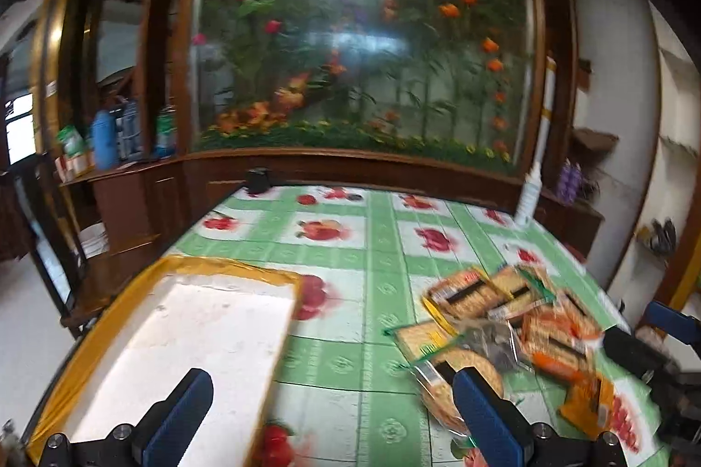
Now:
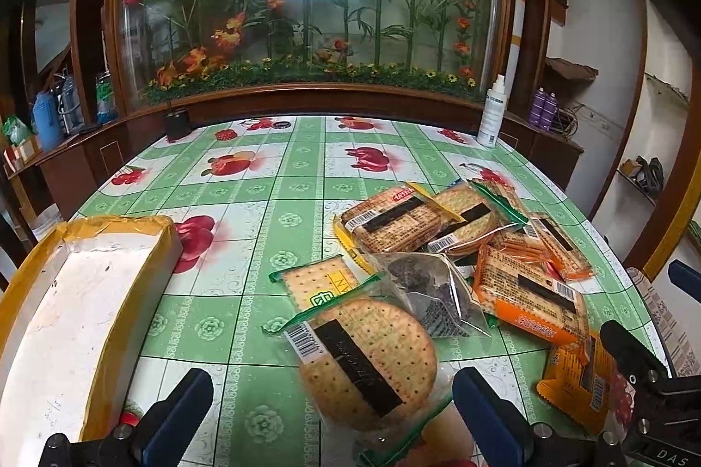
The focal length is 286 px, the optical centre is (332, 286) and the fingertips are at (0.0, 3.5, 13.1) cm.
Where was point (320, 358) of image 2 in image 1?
[440, 383]
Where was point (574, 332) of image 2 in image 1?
[585, 373]
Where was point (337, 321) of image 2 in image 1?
[446, 362]
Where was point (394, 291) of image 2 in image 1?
[475, 345]
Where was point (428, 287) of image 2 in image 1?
[498, 342]
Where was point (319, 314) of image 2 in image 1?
[435, 357]
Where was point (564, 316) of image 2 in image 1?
[578, 362]
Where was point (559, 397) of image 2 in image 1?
[575, 417]
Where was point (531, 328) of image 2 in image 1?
[556, 370]
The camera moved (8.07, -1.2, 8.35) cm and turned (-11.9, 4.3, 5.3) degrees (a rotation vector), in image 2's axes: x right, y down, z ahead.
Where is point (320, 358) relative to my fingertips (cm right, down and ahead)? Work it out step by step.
Same point in image 1: (440, 383)
Lens distortion: too large to triangulate
Depth ≈ 14.2 cm
Right of the camera = (x - centre x) · depth / focal length = (320 - 332) · 14.2 / 286 = -0.6 cm
Down from the camera = (y - centre y) · depth / focal length = (358 - 286) · 14.2 / 286 = 3.6 cm
From the fingertips = (right, down, depth) - fingertips = (-0.6, 3.6, 14.2) - (0.0, 3.5, 13.1) = (-0.6, 0.1, 1.1) cm
Would closing now pinch that exact spot? maybe
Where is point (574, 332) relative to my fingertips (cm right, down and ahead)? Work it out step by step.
Same point in image 1: (585, 373)
Lens distortion: too large to triangulate
Depth ≈ 14.9 cm
Right of the camera ≈ 17.5 cm
Down from the camera ≈ 3.3 cm
From the fingertips = (right, down, depth) - fingertips = (17.5, 3.3, 14.9) - (0.0, 3.5, 13.1) = (17.5, -0.2, 1.8) cm
Would closing now pinch that exact spot? no
